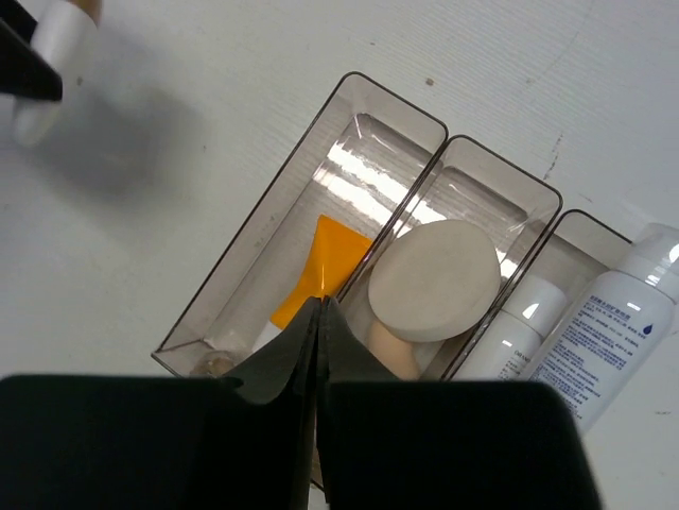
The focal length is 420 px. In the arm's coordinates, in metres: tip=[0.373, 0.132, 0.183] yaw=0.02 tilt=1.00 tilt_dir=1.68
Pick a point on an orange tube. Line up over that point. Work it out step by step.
Orange tube: pixel (324, 271)
Where the gripper would land: (360, 306)
Offset right in the picture: about -0.024 m
Offset up in the picture: about 0.024 m
Picture right, in the arm's axes = (cos(yaw), sin(yaw)) = (cos(0.02), sin(0.02)) = (1.000, 0.020)
Picture up, in the arm's axes = (-sin(yaw), cos(yaw)) = (-0.020, 1.000)
Move = offset right * picture right + offset up * picture up = -0.024 * (1.000, 0.020) + 0.024 * (-0.020, 1.000) = (-0.024, 0.024) m
Target = tip + move = (0.373, 0.132) + (-0.024, 0.024) = (0.349, 0.156) m
Distance to move = sqrt((-0.024)^2 + 0.024^2) = 0.034 m
Lined up before moving (within 0.02 m)? 0.034 >= 0.02, so no
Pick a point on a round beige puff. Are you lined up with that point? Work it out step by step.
Round beige puff: pixel (435, 279)
Where the gripper would land: (360, 306)
Offset right in the picture: about 0.051 m
Offset up in the picture: about 0.017 m
Picture right, in the arm's axes = (cos(yaw), sin(yaw)) = (cos(0.02), sin(0.02)) = (1.000, 0.020)
Picture up, in the arm's axes = (-sin(yaw), cos(yaw)) = (-0.020, 1.000)
Move = offset right * picture right + offset up * picture up = 0.051 * (1.000, 0.020) + 0.017 * (-0.020, 1.000) = (0.051, 0.018) m
Target = tip + move = (0.373, 0.132) + (0.051, 0.018) = (0.424, 0.150) m
Distance to move = sqrt(0.051^2 + 0.018^2) = 0.054 m
Lined up (within 0.02 m)? 0.054 >= 0.02, so no
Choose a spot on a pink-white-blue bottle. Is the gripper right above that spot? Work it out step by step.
Pink-white-blue bottle: pixel (610, 329)
Where the gripper would land: (360, 306)
Offset right in the picture: about 0.135 m
Offset up in the picture: about -0.011 m
Picture right, in the arm's axes = (cos(yaw), sin(yaw)) = (cos(0.02), sin(0.02)) = (1.000, 0.020)
Picture up, in the arm's axes = (-sin(yaw), cos(yaw)) = (-0.020, 1.000)
Move = offset right * picture right + offset up * picture up = 0.135 * (1.000, 0.020) + (-0.011) * (-0.020, 1.000) = (0.135, -0.008) m
Target = tip + move = (0.373, 0.132) + (0.135, -0.008) = (0.508, 0.124) m
Distance to move = sqrt(0.135^2 + (-0.008)^2) = 0.135 m
Lined up (within 0.02 m)? 0.135 >= 0.02, so no
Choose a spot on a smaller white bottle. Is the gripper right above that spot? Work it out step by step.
Smaller white bottle: pixel (520, 340)
Where the gripper would land: (360, 306)
Offset right in the picture: about 0.104 m
Offset up in the picture: about -0.020 m
Picture right, in the arm's axes = (cos(yaw), sin(yaw)) = (cos(0.02), sin(0.02)) = (1.000, 0.020)
Picture up, in the arm's axes = (-sin(yaw), cos(yaw)) = (-0.020, 1.000)
Move = offset right * picture right + offset up * picture up = 0.104 * (1.000, 0.020) + (-0.020) * (-0.020, 1.000) = (0.104, -0.018) m
Target = tip + move = (0.373, 0.132) + (0.104, -0.018) = (0.477, 0.114) m
Distance to move = sqrt(0.104^2 + (-0.018)^2) = 0.106 m
Lined up (within 0.02 m)? 0.106 >= 0.02, so no
